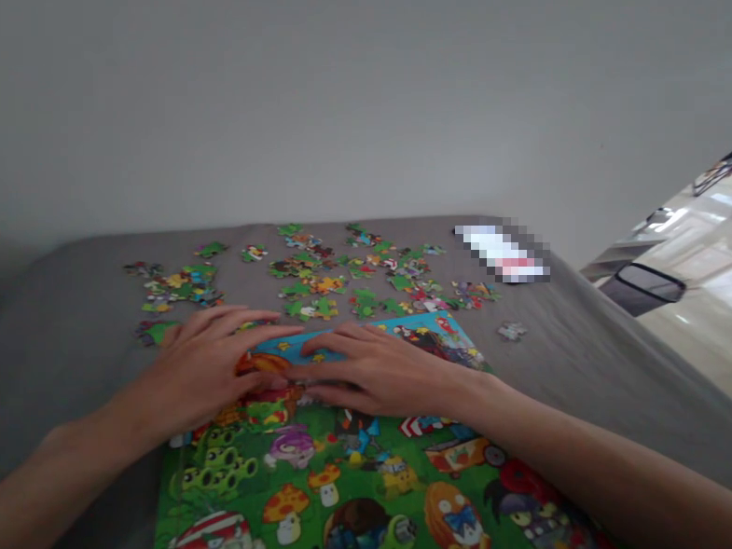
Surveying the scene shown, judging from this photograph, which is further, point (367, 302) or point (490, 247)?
point (490, 247)

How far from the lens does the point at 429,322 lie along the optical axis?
0.348 meters

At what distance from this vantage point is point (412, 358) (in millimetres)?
240

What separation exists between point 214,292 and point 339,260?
16.5cm

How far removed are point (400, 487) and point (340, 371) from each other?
11.6 centimetres

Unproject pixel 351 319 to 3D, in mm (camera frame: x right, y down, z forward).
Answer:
(-17, 69, 337)

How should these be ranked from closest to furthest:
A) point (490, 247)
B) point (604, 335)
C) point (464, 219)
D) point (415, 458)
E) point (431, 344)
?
1. point (415, 458)
2. point (431, 344)
3. point (604, 335)
4. point (490, 247)
5. point (464, 219)

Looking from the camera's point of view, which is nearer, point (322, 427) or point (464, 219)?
point (322, 427)

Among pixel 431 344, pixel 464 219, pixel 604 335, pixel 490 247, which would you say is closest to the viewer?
pixel 431 344

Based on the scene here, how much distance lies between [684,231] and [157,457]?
227.17 inches

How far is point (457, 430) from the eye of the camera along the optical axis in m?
0.251

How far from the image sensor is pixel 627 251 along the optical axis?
1.168m

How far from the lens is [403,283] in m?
0.389

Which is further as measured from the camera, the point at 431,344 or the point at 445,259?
the point at 445,259

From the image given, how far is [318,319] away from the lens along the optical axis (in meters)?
0.328

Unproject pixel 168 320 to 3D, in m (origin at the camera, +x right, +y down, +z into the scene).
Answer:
(-0.201, 0.063, 0.297)

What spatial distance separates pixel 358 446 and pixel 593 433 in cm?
17.1

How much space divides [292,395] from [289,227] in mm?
303

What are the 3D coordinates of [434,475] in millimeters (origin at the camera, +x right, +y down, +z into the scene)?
(51, 203, 219)

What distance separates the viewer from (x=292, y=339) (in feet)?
0.996

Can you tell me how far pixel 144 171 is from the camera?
98.5 centimetres

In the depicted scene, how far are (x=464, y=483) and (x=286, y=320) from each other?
23.9 cm

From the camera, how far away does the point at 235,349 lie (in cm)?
22.3
